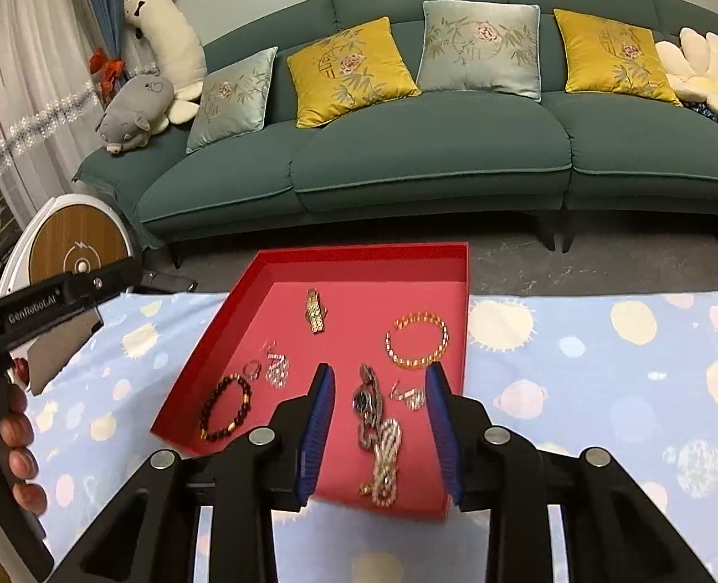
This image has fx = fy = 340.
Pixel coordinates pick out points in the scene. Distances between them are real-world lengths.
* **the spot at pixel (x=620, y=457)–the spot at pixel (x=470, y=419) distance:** 20 cm
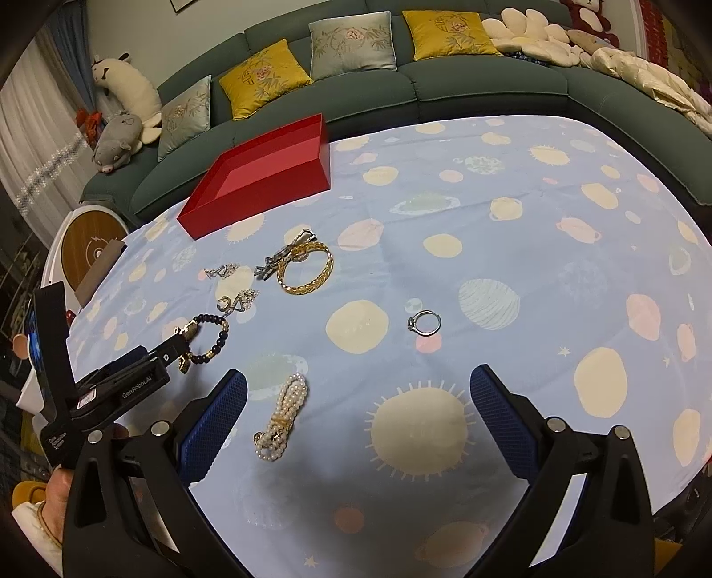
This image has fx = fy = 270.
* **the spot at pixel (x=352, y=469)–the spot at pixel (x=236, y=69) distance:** 166 cm
